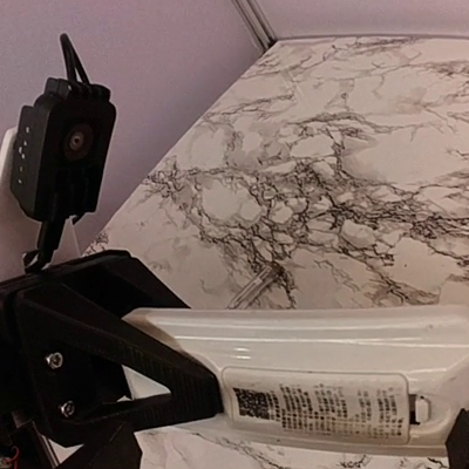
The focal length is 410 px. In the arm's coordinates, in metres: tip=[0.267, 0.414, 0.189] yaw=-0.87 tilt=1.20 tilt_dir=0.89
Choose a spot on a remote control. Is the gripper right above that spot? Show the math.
Remote control: at (319, 367)
Going straight down, the gripper lands at: (326, 454)
Error right in the image ≈ 0.007 m
Error up in the image ≈ 0.020 m
Image right, in the arm's axes = (cos(yaw), sin(yaw)) = (cos(-0.87), sin(-0.87)) = (0.645, -0.764)
Image up, in the arm's axes = (-sin(yaw), cos(yaw)) = (0.764, 0.645)
Move = error right × image right + error up × image up = 0.007 × (0.645, -0.764) + 0.020 × (0.764, 0.645) = (0.020, 0.008) m
Goal = tip + move = (0.267, 0.414) + (0.020, 0.008) = (0.287, 0.422) m
Length of the move = √(0.020² + 0.008²) = 0.022 m
Lined up (within 0.02 m)? 0.022 ≥ 0.02, so no
